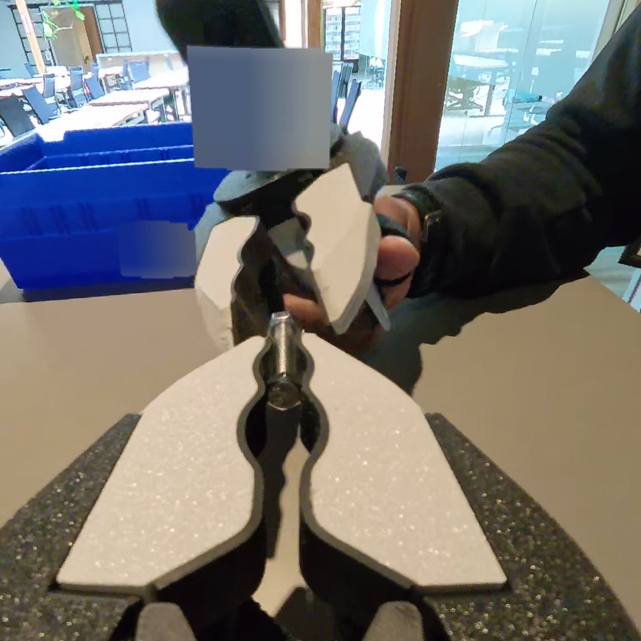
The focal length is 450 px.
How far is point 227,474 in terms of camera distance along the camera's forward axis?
77 mm

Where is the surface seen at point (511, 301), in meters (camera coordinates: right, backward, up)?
(0.151, -0.383, 0.009)

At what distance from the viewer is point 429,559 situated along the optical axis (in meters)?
0.065

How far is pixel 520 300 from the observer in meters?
0.382

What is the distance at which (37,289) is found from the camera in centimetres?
40.8

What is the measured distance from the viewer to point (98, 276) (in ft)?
1.351

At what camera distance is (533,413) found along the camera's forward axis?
26.4 centimetres

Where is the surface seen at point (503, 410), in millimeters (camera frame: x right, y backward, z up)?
(105, -267, -56)

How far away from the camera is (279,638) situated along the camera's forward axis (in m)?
0.151

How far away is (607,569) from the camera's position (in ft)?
0.593

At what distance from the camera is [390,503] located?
2.93 inches
